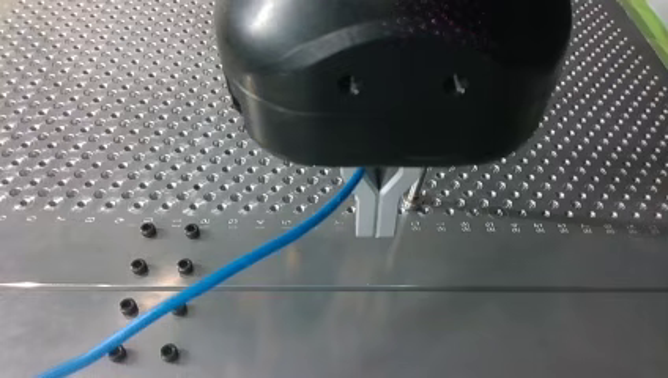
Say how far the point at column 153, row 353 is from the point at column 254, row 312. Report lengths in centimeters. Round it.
Roughly 6 cm in a straight line.

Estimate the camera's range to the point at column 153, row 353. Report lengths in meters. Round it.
Approximately 0.29 m.

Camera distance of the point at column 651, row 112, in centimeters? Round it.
Maybe 50 cm.

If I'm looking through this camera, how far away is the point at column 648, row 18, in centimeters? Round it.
63 cm from the camera.

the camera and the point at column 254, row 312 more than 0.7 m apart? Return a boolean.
False

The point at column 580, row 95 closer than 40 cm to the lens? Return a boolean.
False

